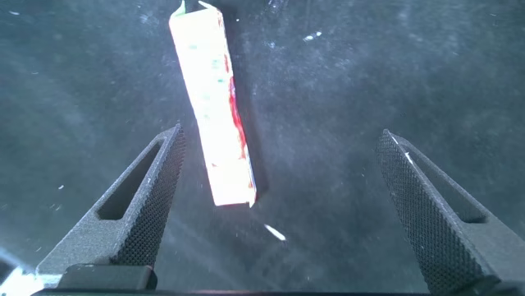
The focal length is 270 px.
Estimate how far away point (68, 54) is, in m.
0.18
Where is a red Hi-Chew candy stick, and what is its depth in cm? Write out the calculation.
Location: (198, 27)
Edge pixels: (193, 108), (235, 100)
Size in pixels = sqrt((235 - 193)^2 + (108 - 100)^2) = 43 px
Actual size: about 2.6 cm
Distance = focal length * actual size / size in pixels = 270 * 2.6 / 43 = 16.3 cm
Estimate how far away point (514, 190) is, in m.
0.18
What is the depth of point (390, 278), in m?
0.22
